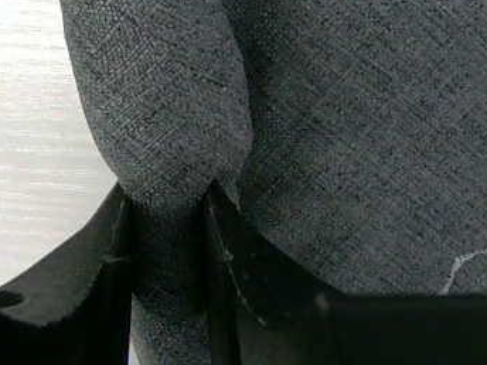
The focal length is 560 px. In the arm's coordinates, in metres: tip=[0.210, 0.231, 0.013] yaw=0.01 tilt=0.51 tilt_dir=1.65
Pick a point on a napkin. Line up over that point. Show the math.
Napkin: at (404, 33)
Going straight down, the gripper lands at: (167, 195)
Gap right in the picture ≈ 0.060 m
Gap up in the picture ≈ 0.042 m
Picture right, in the arm's axes = (cos(yaw), sin(yaw)) = (cos(0.01), sin(0.01)) = (1.000, 0.010)
Picture up, in the arm's axes = (-sin(yaw), cos(yaw)) = (-0.010, 1.000)
Move = gap right × picture right + gap up × picture up = 0.060 × (1.000, 0.010) + 0.042 × (-0.010, 1.000) = (0.060, 0.043) m
Goal = tip + move = (0.210, 0.231) + (0.060, 0.043) = (0.270, 0.274) m
Length of the move = √(0.060² + 0.043²) = 0.074 m
Lined up before moving (within 0.02 m)? 0.074 ≥ 0.02, so no
